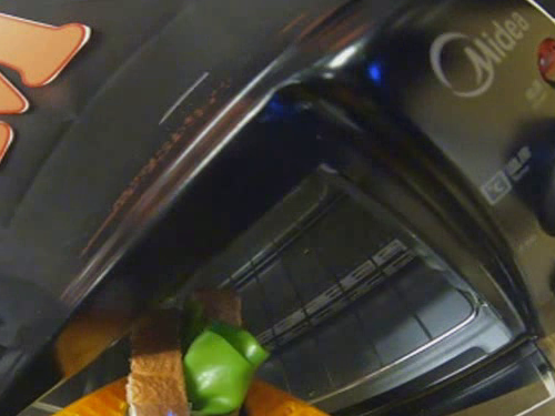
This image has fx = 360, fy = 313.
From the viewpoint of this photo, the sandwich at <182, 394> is 3 inches away.
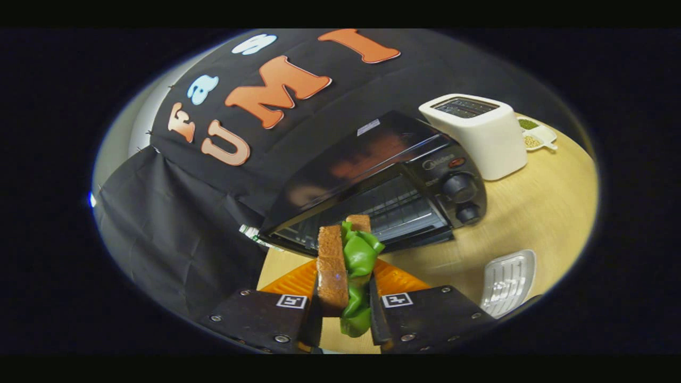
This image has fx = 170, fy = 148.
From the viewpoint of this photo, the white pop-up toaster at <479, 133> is 6 inches away.
